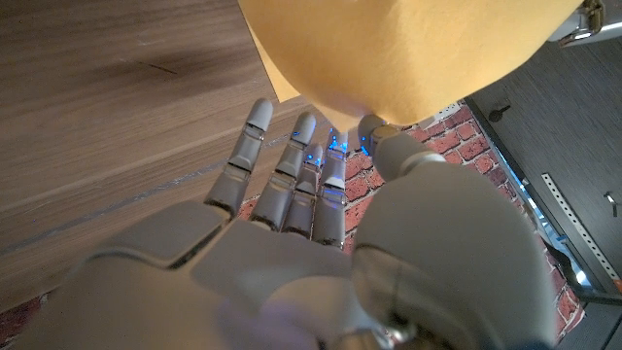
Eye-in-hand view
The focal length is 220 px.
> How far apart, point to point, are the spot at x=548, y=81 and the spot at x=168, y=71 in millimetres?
2180 mm
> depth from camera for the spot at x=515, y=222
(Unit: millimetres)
49 mm
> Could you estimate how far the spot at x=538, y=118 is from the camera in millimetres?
1541 mm
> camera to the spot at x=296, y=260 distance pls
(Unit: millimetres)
66 mm
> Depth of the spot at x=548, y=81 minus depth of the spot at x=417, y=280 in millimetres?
1403 mm
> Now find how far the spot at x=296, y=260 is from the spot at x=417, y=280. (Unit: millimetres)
34 mm
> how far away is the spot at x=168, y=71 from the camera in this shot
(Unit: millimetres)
182 mm
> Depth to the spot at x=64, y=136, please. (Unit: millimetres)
185 mm
